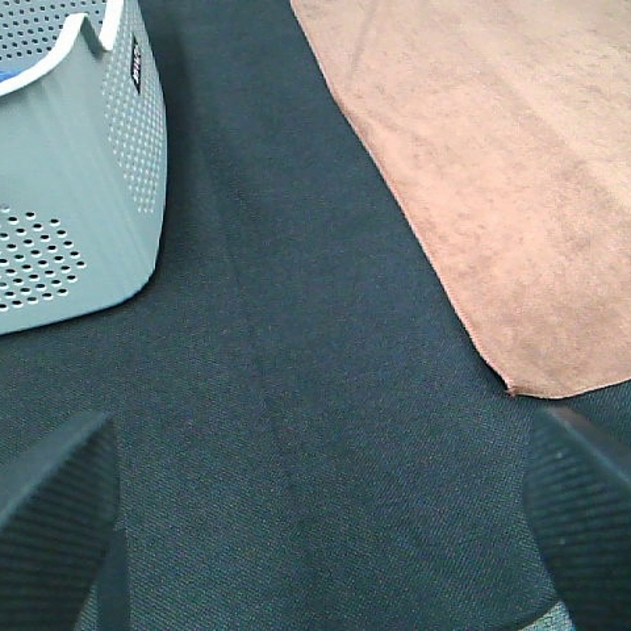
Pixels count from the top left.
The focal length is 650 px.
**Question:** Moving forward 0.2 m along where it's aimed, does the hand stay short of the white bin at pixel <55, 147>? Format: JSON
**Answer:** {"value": true}

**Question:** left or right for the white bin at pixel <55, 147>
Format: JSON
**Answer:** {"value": "left"}

